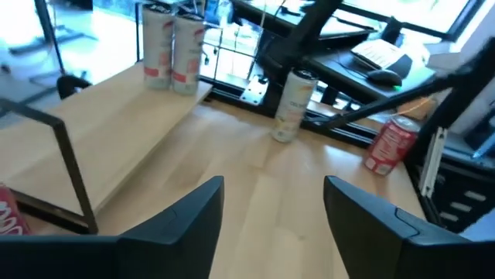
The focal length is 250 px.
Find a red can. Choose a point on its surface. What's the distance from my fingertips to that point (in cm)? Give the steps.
Where the fingertips would meet: at (273, 186), depth ~ 11.0 cm
Red can: at (396, 138), depth ~ 47.8 cm
Forward = object depth - fingertip depth = 47.8 - 11.0 = 36.8 cm
Right of the fingertips ~ 27.2 cm
Down from the fingertips ~ -2.7 cm
Straight-line distance = sqrt(forward**2 + right**2 + down**2) = sqrt(36.8**2 + 27.2**2 + (-2.7)**2) = 45.8 cm
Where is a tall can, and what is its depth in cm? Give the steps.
Pixel: (189, 24)
Edges: (174, 52), (201, 53)
Apparent size = sqrt((201 - 174)**2 + (53 - 52)**2) = 27 px
Physical size ~ 5.2 cm
Depth = focal length * physical size / apparent size = 250 * 5.2 / 27 = 48.1 cm
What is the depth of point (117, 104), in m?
0.463
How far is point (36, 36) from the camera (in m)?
2.616
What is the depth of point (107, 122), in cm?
41.8
